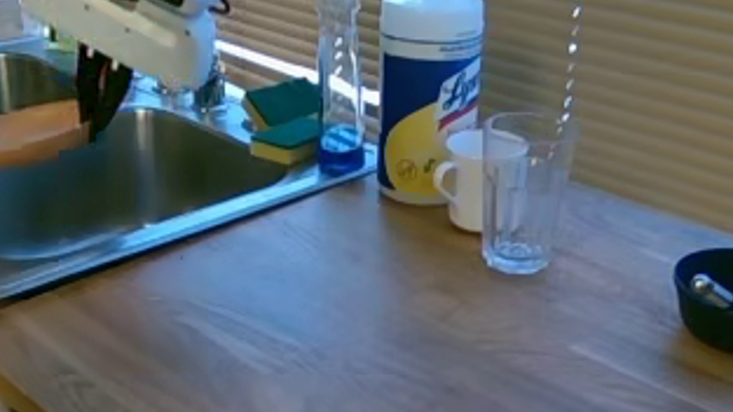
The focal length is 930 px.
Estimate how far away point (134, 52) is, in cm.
87.3
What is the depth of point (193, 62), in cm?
85.4
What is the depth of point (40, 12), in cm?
88.5
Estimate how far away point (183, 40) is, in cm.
85.0
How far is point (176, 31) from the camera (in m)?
0.85
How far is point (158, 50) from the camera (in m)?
0.86
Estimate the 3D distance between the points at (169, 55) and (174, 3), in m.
0.05
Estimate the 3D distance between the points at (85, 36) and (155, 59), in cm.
7.6
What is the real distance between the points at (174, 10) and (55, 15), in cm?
13.4
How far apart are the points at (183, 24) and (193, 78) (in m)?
0.05
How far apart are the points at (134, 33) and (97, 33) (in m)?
0.04
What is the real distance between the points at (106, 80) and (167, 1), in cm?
12.2
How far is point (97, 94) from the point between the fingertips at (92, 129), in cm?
4.6
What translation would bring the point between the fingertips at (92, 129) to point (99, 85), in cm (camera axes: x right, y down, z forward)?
1.9, -3.5, -4.1
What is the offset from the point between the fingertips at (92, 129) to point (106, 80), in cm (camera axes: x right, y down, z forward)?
2.7, -3.8, -4.6
